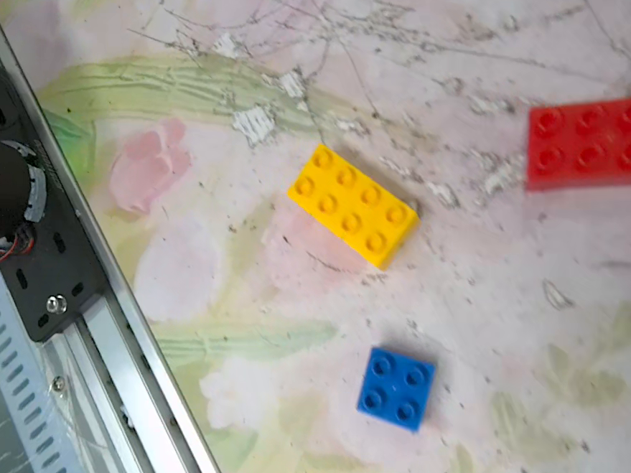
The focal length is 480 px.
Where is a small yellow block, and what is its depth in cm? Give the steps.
Position in the image: (347, 202)
Opposite edges: (303, 170), (400, 242)
Size in the image = sqrt((400 - 303)^2 + (242 - 170)^2) = 121 px
Actual size ≈ 6.3 cm
Distance = focal length * actual size / size in the image = 480 * 6.3 / 121 = 25.0 cm
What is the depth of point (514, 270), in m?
0.24
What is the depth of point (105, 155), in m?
0.33
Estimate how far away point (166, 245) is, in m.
0.31
